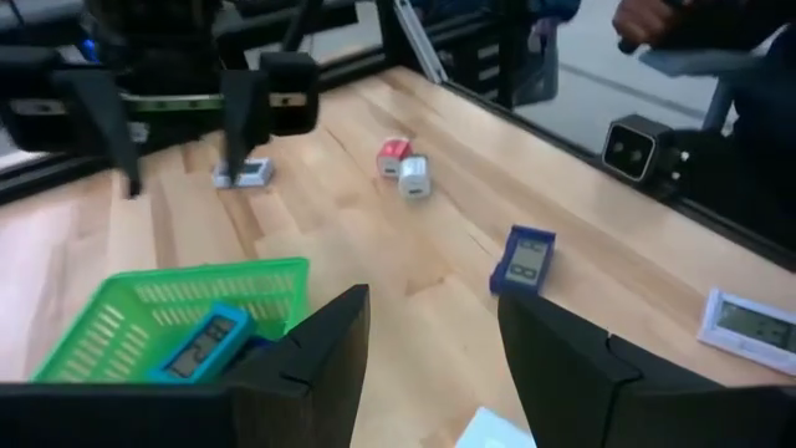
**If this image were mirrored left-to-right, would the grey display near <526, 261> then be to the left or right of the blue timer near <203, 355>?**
left

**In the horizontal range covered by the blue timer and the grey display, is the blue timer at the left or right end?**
left

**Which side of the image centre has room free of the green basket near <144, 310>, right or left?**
right

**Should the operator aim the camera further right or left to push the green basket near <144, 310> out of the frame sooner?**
right

